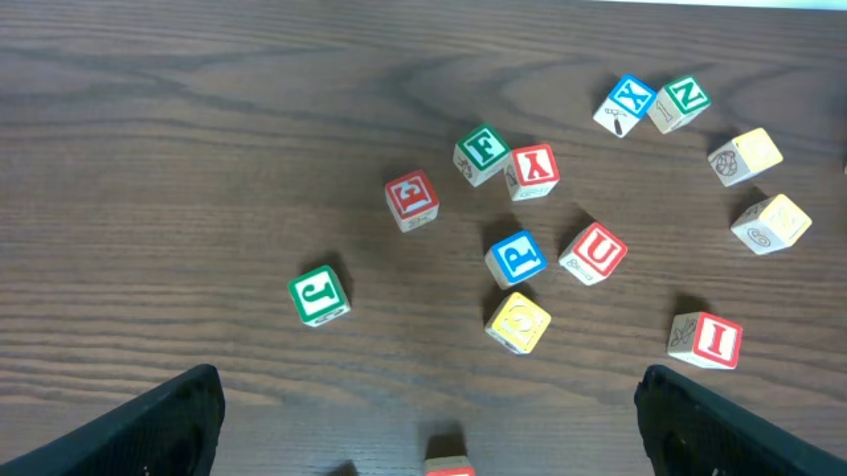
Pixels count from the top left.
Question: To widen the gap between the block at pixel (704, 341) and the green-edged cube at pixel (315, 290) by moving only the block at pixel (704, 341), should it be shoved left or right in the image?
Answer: right

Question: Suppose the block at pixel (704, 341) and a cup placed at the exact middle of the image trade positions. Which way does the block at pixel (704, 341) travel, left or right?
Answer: left

